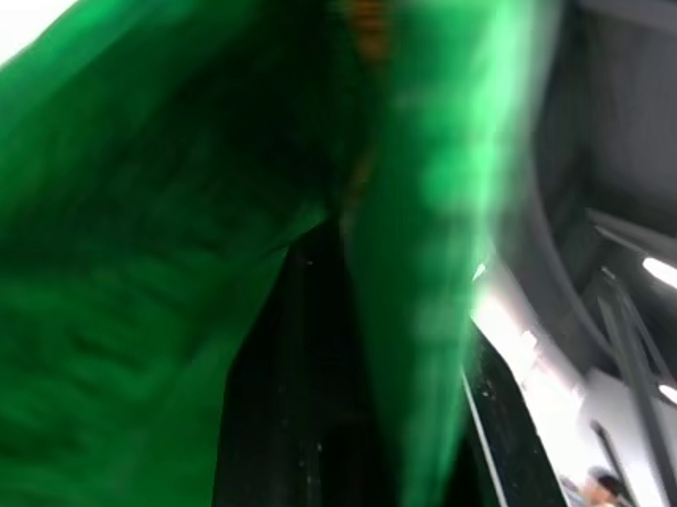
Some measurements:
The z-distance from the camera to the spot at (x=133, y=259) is 4.1 inches.
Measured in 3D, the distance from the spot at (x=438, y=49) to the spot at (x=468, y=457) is 1.9 inches.
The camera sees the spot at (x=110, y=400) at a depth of 4.2 inches.
